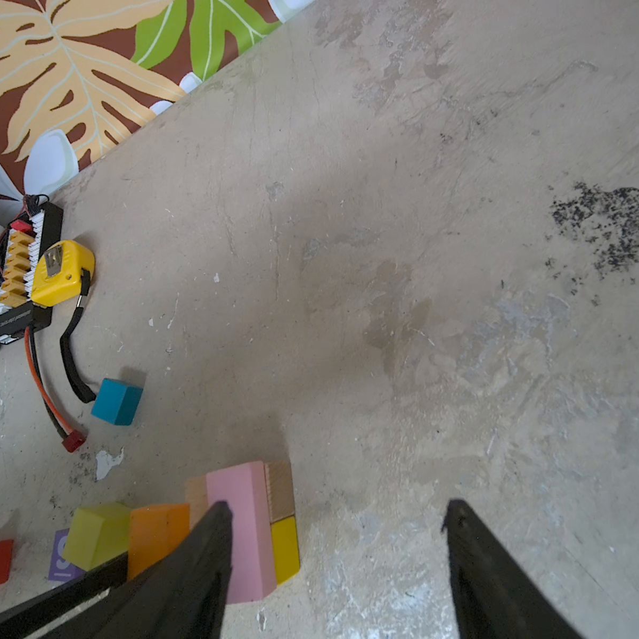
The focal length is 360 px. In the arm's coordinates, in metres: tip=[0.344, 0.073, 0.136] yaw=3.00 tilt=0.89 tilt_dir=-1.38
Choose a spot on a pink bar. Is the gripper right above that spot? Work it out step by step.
Pink bar: pixel (236, 484)
Where the gripper would land: (415, 489)
Offset right in the image ≈ -0.087 m
Offset up in the image ≈ 0.004 m
Image right, in the arm's axes = (cos(yaw), sin(yaw)) = (cos(3.00), sin(3.00)) = (-0.990, 0.141)
Image up, in the arm's axes = (-sin(yaw), cos(yaw)) = (-0.141, -0.990)
Move = offset right · image right + offset up · image up = -0.087 · (-0.990, 0.141) + 0.004 · (-0.141, -0.990) = (0.086, -0.016) m
New position = tip + move = (0.344, 0.073) + (0.086, -0.016) = (0.430, 0.057) m
Length of the move = √(0.086² + (-0.016)²) = 0.087 m
Lined up (within 0.02 m)? 0.087 ≥ 0.02, so no
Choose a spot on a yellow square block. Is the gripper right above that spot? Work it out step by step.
Yellow square block: pixel (98, 533)
Where the gripper would land: (415, 489)
Offset right in the image ≈ -0.203 m
Offset up in the image ≈ -0.027 m
Image right, in the arm's axes = (cos(yaw), sin(yaw)) = (cos(3.00), sin(3.00)) = (-0.990, 0.141)
Image up, in the arm's axes = (-sin(yaw), cos(yaw)) = (-0.141, -0.990)
Move = offset right · image right + offset up · image up = -0.203 · (-0.990, 0.141) + (-0.027) · (-0.141, -0.990) = (0.205, -0.002) m
New position = tip + move = (0.344, 0.073) + (0.205, -0.002) = (0.549, 0.071) m
Length of the move = √(0.205² + (-0.002)²) = 0.205 m
Lined up (within 0.02 m)? 0.205 ≥ 0.02, so no
